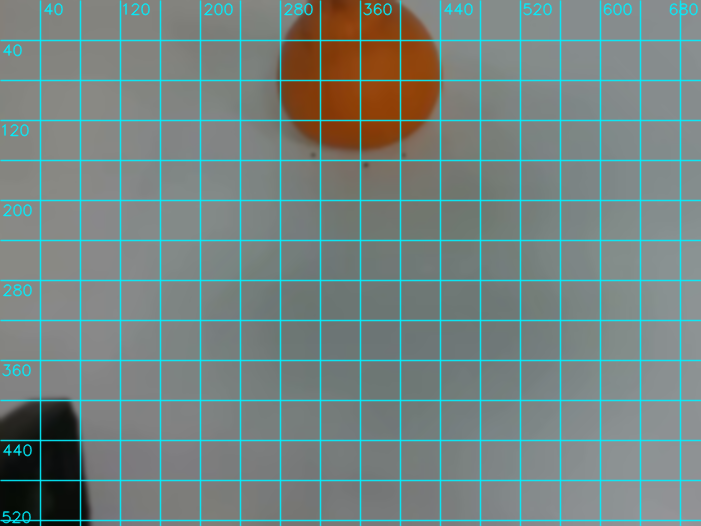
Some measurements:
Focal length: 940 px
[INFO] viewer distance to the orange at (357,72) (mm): 443
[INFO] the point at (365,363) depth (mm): 421
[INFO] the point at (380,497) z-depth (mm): 385
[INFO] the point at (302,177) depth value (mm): 490
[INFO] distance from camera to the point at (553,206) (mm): 466
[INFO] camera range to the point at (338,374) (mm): 419
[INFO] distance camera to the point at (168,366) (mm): 429
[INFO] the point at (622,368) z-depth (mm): 410
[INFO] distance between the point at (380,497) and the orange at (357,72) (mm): 193
